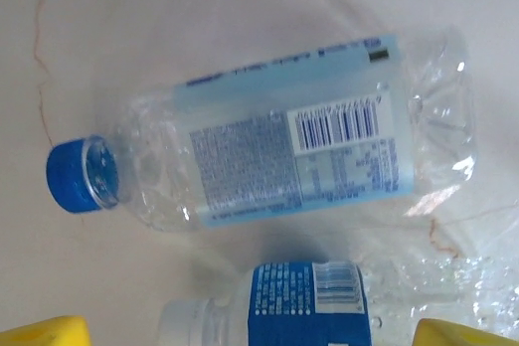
In reality, the blue-capped bottle at 360,120 is fifty-two millimetres wide.
The longest measurement of the blue-capped bottle at 360,120 is around one hundred eighty-three millimetres.
